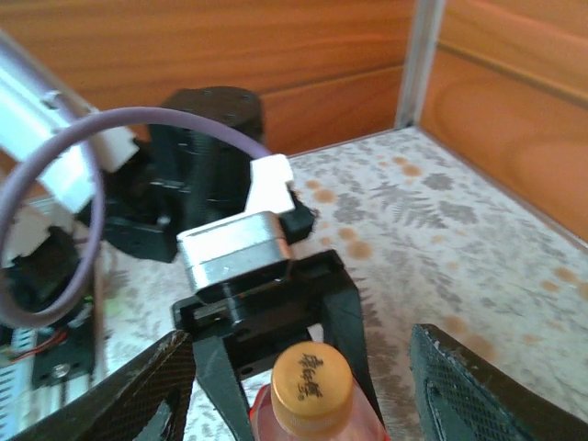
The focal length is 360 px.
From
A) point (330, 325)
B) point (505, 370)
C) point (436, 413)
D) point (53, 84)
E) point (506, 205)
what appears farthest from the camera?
point (506, 205)

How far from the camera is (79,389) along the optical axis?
0.421 meters

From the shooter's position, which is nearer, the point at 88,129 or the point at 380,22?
the point at 88,129

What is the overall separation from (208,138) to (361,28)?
66.3cm

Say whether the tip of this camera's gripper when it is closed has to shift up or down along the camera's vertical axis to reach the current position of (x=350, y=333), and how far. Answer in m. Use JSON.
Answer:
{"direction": "down", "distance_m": 0.024}

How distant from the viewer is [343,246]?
579 mm

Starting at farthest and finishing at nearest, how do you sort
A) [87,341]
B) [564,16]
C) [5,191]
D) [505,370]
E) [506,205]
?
[506,205]
[564,16]
[87,341]
[505,370]
[5,191]

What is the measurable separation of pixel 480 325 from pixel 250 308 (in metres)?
0.400

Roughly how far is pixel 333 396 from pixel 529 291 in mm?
501

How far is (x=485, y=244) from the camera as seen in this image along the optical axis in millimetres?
572

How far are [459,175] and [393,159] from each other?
135mm

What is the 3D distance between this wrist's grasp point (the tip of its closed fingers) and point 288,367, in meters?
0.037

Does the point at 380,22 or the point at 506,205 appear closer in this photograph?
the point at 506,205

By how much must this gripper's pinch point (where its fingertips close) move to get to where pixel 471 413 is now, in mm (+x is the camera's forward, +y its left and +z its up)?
(-30, -31, -3)

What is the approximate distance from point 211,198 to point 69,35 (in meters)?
0.505

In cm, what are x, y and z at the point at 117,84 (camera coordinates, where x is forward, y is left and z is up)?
(60.8, 30.6, 24.0)

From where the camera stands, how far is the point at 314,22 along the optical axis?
0.681 m

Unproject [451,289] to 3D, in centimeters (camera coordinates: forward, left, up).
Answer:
(51.0, -22.4, -9.4)

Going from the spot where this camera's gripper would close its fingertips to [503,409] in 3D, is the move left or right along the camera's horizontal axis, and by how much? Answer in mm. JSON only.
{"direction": "right", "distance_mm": 30}

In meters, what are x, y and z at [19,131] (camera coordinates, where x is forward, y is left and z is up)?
(0.238, 0.186, 0.062)

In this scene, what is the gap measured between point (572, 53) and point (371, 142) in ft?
1.238

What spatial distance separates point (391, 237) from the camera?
59.2cm

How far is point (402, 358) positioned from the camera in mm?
438

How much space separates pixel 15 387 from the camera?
0.422 meters

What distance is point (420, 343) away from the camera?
87mm

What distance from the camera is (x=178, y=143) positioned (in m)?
0.212
